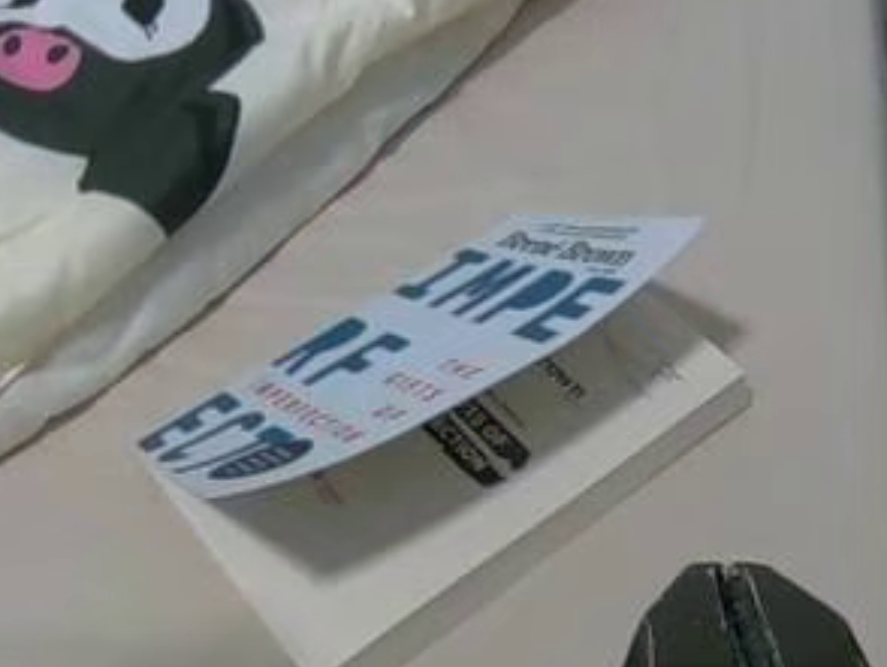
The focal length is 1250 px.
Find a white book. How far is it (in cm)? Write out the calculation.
Position in the image: (363, 559)
Edge pixels: (249, 599), (659, 296)
Apparent size = √((659 − 249)² + (599 − 296)²) = 510 px
True size ≈ 20.0 cm
Distance = focal length × true size / apparent size = 1250 × 20.0 / 510 = 49.0 cm
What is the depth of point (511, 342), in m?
0.439
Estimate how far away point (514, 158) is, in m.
0.583
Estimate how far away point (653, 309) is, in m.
0.508
